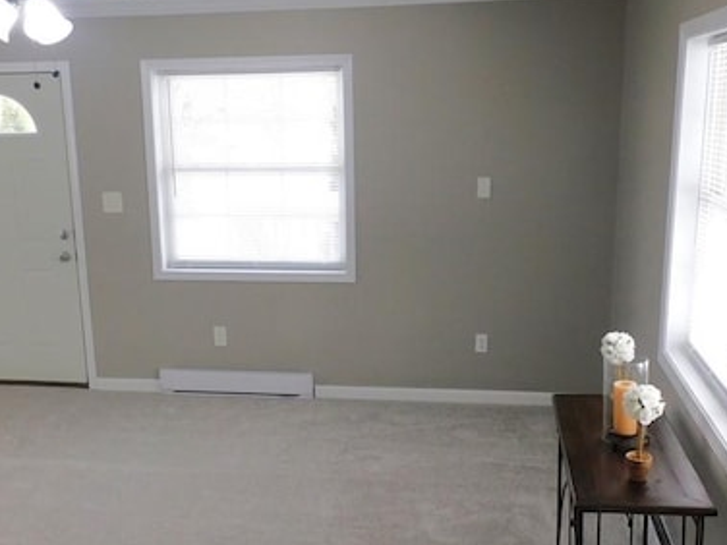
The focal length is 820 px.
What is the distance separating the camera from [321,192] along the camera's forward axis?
16.0 ft

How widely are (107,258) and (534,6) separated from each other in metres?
2.87

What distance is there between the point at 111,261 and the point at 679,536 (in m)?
3.58

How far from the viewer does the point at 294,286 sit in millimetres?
4953

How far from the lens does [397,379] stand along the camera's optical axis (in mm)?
4978

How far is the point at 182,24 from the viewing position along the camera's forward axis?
471 cm

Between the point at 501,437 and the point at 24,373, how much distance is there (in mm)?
3086

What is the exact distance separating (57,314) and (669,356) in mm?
3695

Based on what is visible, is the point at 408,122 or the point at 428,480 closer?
the point at 428,480

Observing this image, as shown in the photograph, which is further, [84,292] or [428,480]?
[84,292]

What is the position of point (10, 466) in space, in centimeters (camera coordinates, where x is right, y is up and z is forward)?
(-179, -98, 408)

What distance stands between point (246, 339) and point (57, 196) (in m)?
1.45

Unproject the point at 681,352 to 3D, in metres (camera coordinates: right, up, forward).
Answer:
(1.21, -0.31, 3.16)

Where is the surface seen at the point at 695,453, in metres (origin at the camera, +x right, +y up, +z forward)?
(1.10, -0.60, 2.73)

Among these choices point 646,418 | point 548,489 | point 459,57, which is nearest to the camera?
point 646,418

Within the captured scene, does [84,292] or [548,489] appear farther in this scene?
[84,292]

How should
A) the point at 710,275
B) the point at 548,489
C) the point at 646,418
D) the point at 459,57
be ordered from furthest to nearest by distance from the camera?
the point at 459,57 > the point at 548,489 > the point at 710,275 > the point at 646,418

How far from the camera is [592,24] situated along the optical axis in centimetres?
444

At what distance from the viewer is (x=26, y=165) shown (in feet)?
16.4

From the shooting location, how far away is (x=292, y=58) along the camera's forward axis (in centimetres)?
468

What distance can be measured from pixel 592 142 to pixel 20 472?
11.3 ft

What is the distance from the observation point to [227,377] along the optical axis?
505 cm

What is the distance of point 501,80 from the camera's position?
4566 millimetres
